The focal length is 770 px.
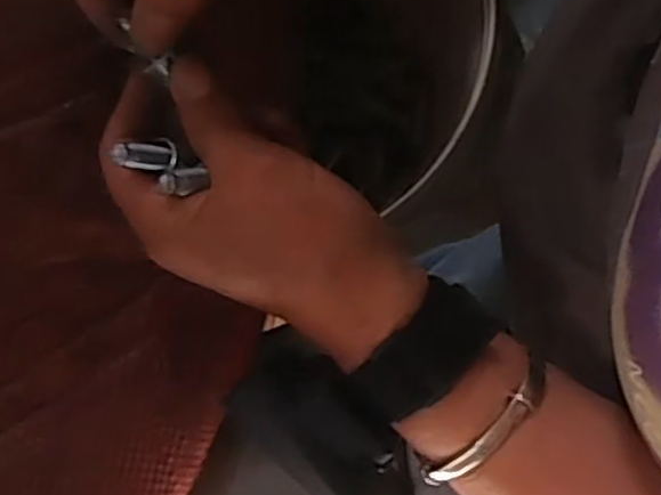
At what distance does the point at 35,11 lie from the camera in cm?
28.0

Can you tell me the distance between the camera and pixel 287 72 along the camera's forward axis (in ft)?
2.004

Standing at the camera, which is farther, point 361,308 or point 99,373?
point 99,373

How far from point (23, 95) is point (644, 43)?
0.243 meters

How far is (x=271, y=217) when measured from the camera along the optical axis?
251 millimetres

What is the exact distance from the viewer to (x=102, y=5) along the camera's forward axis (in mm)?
255

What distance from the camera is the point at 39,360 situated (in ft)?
0.936

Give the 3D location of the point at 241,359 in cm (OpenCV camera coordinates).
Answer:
(-3.8, 4.8, 32.7)

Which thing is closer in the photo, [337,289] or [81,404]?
[337,289]

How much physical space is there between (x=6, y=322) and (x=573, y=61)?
0.828 feet

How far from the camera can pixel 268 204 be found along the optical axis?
252 millimetres

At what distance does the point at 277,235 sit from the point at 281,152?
30 mm

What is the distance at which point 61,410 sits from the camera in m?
0.284

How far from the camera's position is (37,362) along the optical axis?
0.934 ft

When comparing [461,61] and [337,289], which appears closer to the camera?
[337,289]

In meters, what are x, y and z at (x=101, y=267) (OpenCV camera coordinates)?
(-0.091, 0.008, 0.301)

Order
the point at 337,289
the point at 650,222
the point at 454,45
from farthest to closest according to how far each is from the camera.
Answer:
the point at 454,45 > the point at 337,289 > the point at 650,222

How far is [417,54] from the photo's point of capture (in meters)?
0.618

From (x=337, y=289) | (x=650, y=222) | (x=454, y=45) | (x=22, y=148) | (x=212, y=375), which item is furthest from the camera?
(x=454, y=45)

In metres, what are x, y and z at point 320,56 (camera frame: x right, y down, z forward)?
(-0.009, -0.153, 0.613)

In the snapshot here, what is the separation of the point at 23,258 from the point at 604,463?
217 millimetres

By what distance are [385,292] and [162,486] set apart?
123mm
